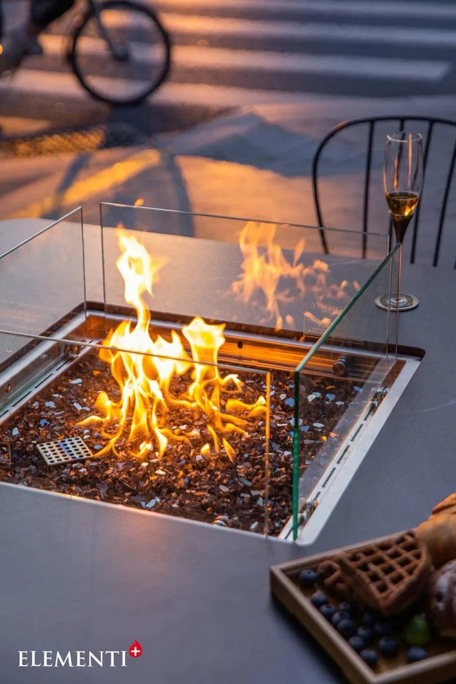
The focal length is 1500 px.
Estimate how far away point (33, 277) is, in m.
2.04
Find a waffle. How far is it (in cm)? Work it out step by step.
Pixel: (387, 573)
Opposite edges: (342, 579), (430, 564)
Apparent span = sqrt((430 - 342)**2 + (579 - 564)**2) = 89 px
Physical span ~ 8.2 cm
Distance = focal length * physical span / apparent span = 1500 * 8.2 / 89 = 138.2 cm
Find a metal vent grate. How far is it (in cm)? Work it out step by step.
Pixel: (64, 451)
Opposite edges: (39, 453), (90, 449)
Apparent span = sqrt((90 - 39)**2 + (453 - 449)**2) = 51 px
Physical span ~ 5.5 cm
Distance = focal length * physical span / apparent span = 1500 * 5.5 / 51 = 161.8 cm
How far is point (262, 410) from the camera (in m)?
1.54
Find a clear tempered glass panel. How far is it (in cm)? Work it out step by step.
Pixel: (341, 382)
Opposite edges: (294, 538), (397, 245)
Apparent span = sqrt((397 - 294)**2 + (538 - 245)**2) = 311 px
Physical span ~ 34.7 cm
Distance = focal length * physical span / apparent span = 1500 * 34.7 / 311 = 167.4 cm
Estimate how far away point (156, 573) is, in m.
1.48
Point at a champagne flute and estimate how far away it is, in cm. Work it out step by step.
Pixel: (401, 199)
Opposite edges: (395, 310), (404, 131)
Apparent span = sqrt((404 - 395)**2 + (310 - 131)**2) = 179 px
Physical span ~ 23.2 cm
Distance = focal length * physical span / apparent span = 1500 * 23.2 / 179 = 194.4 cm
